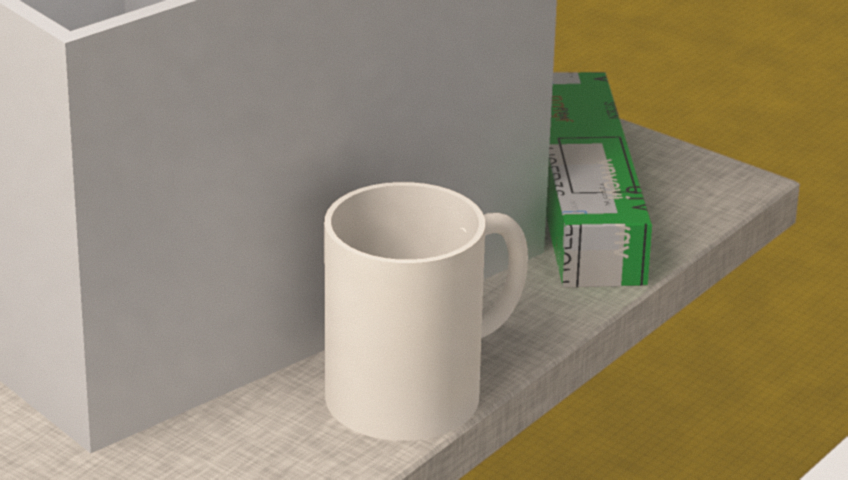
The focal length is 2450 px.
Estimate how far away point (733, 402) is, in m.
2.45
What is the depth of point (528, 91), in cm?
129.2
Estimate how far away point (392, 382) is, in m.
1.18
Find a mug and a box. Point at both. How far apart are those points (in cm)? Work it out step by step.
Mug: pixel (410, 307), depth ≈ 116.0 cm
Box: pixel (594, 188), depth ≈ 133.9 cm
Gap in the image plane ≈ 11.6 cm
Depth gap = 133.9 − 116.0 = 17.9 cm
Straight-line distance = √(gap in the image plane² + depth gap²) = √(11.6² + 17.9²) = 21.3 cm
